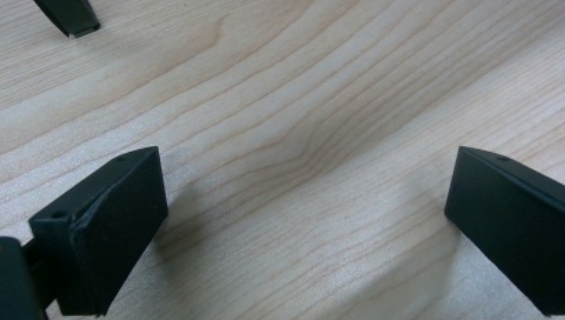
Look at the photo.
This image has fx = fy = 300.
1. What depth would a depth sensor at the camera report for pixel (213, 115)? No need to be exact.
0.15 m.
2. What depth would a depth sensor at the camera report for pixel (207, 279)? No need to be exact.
0.12 m.
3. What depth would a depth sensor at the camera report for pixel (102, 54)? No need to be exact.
0.17 m.
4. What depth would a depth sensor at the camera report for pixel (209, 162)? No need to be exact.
0.14 m.
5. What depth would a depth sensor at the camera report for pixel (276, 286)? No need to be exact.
0.12 m.
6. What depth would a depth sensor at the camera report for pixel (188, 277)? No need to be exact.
0.12 m.
